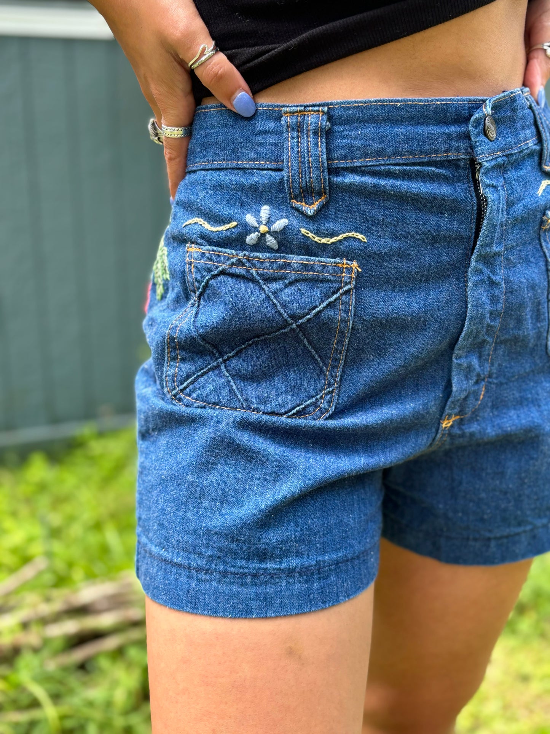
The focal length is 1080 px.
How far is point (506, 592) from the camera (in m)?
1.080
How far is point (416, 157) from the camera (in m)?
0.854
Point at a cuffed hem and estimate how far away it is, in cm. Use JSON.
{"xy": [252, 587], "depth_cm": 83.8}
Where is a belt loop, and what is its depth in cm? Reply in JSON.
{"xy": [306, 158], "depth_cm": 83.8}
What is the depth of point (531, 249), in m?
0.931
